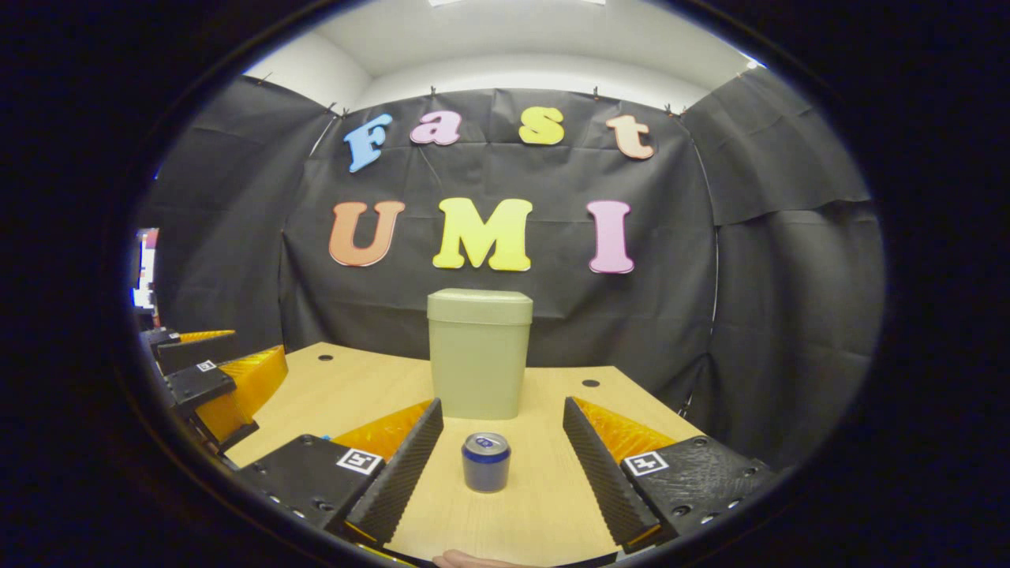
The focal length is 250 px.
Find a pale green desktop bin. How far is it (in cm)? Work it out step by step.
Location: (478, 318)
Opposite edges: (430, 351), (526, 356)
Apparent size = √((526 - 430)² + (356 - 351)²) = 96 px
True size ≈ 18.3 cm
Depth = focal length × true size / apparent size = 250 × 18.3 / 96 = 47.7 cm
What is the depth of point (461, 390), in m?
0.462
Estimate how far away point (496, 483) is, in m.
0.241
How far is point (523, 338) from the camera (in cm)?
46.4
